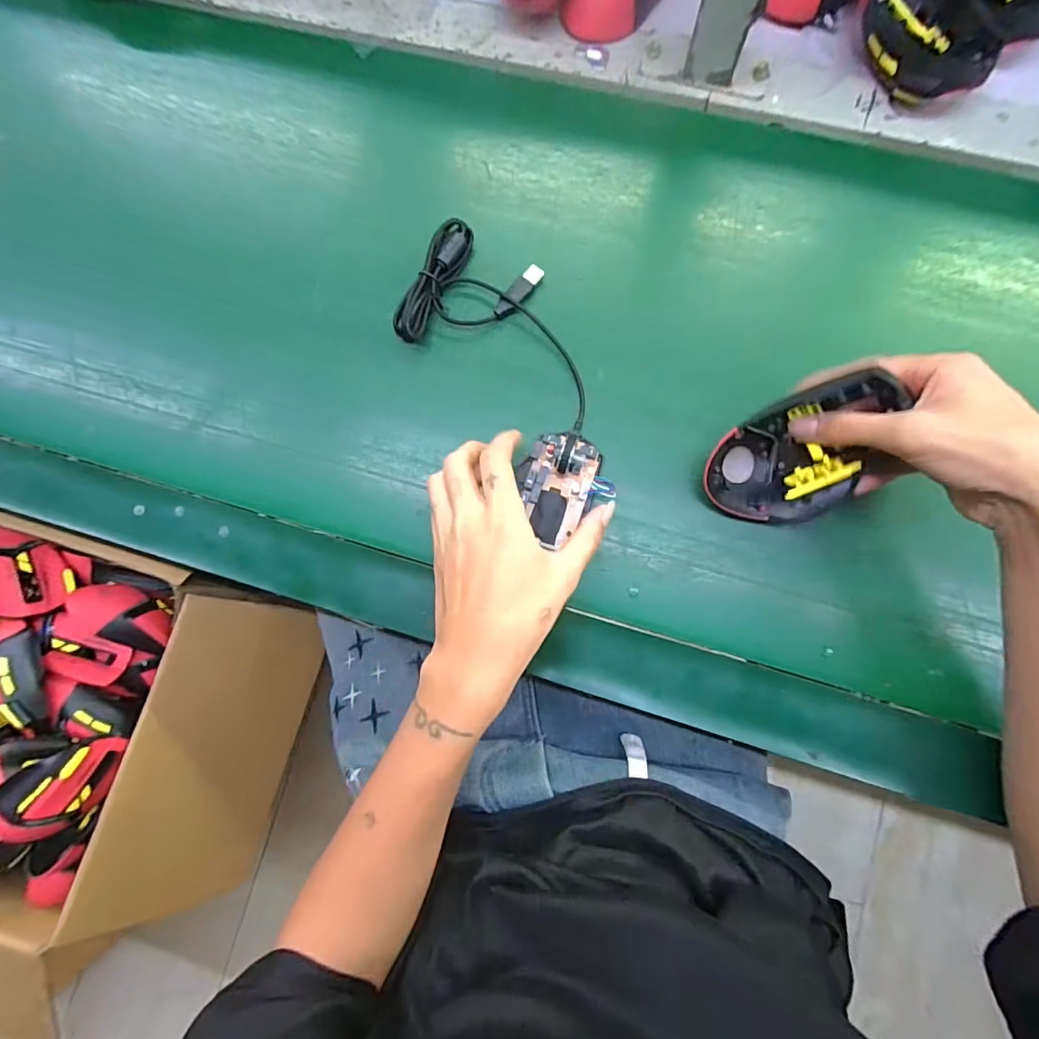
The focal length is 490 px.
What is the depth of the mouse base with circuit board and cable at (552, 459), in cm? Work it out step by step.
Endpoints: (433, 234), (615, 501)
Actual size ~ 23.1 cm
Size in the image = sqrt((615 - 433)**2 + (501 - 234)**2) = 323 px
Distance = focal length * actual size / size in the image = 490 * 23.1 / 323 = 35.0 cm
